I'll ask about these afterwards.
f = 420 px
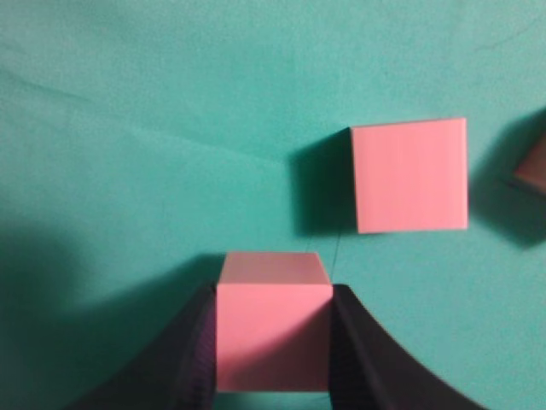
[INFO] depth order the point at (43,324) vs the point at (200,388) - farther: The point at (43,324)
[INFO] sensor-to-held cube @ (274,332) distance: 4.0 inches
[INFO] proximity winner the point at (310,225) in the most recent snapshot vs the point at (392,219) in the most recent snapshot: The point at (392,219) in the most recent snapshot
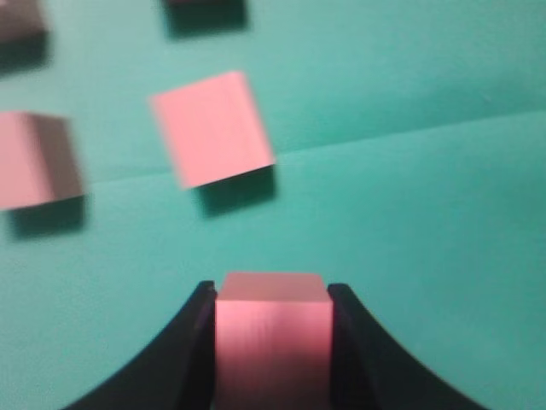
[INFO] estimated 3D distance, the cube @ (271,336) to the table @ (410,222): 3.2 inches
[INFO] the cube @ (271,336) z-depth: 4.0 inches
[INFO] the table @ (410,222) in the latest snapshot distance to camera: 6.3 inches
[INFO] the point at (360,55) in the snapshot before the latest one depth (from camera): 5.6 inches
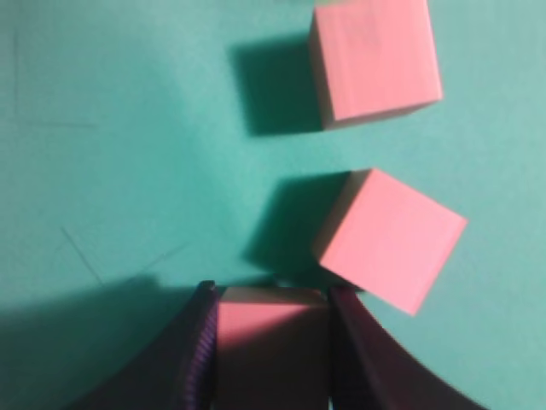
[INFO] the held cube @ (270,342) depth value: 4.1 inches
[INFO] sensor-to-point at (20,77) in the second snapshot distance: 6.0 inches
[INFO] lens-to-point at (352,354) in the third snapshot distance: 3.2 inches
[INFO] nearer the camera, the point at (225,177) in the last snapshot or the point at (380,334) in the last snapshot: The point at (380,334) in the last snapshot
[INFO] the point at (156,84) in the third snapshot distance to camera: 5.5 inches
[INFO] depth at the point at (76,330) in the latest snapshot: 5.8 inches
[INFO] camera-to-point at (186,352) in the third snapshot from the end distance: 3.2 inches
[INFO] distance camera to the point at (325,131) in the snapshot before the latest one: 6.1 inches
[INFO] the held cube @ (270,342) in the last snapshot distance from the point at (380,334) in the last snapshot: 1.1 inches
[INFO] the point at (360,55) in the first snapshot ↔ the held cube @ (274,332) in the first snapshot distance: 3.7 inches
